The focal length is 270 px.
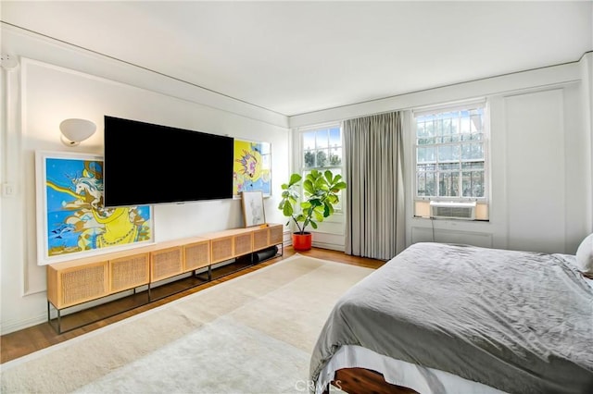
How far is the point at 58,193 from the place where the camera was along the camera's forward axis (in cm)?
267

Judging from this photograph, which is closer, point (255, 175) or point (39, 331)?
point (39, 331)

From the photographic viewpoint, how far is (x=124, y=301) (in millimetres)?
3062

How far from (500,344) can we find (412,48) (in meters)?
2.84

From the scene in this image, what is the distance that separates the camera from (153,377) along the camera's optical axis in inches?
72.3

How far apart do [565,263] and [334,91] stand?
343 centimetres

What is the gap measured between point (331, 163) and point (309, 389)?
4309 mm

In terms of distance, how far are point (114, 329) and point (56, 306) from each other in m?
0.53

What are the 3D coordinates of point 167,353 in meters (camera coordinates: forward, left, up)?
(2.10, 0.99, -1.21)

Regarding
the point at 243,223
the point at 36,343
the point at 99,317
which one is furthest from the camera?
the point at 243,223

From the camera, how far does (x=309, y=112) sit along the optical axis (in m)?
5.56

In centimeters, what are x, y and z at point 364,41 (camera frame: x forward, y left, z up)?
(276, -69, 158)

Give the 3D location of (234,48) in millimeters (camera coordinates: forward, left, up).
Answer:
(2891, 653, 1575)

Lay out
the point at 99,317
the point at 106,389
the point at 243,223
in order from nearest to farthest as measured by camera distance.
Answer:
1. the point at 106,389
2. the point at 99,317
3. the point at 243,223

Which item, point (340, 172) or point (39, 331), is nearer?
point (39, 331)

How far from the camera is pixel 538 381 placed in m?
1.10

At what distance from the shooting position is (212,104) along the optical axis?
4219 mm

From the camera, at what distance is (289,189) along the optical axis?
5.55 metres

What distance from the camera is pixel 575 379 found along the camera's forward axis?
41.5 inches

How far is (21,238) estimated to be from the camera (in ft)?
8.25

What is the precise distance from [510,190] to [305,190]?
10.4 feet

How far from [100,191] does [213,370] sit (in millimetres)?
2252

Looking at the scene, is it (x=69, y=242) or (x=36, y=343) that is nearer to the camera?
(x=36, y=343)
